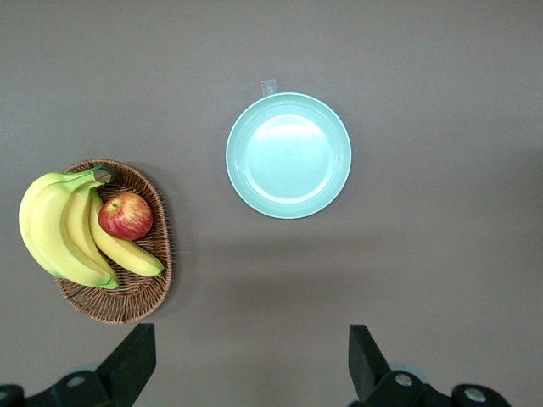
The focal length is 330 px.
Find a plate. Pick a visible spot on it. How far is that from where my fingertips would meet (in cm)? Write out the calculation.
Where the fingertips would meet: pixel (253, 331), depth ≈ 16.4 cm
Plate: pixel (289, 143), depth ≈ 53.5 cm
Forward = object depth - fingertip depth = 53.5 - 16.4 = 37.1 cm
Right of the fingertips ≈ 3.6 cm
Down from the fingertips ≈ -16.5 cm
Total distance = √(forward² + right² + down²) = √(37.1² + 3.6² + (-16.5)²) = 40.8 cm
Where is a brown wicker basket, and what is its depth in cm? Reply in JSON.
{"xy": [140, 294], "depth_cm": 57.1}
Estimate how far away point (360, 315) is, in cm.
57.2
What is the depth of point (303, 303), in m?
0.574
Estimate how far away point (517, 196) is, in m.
0.536
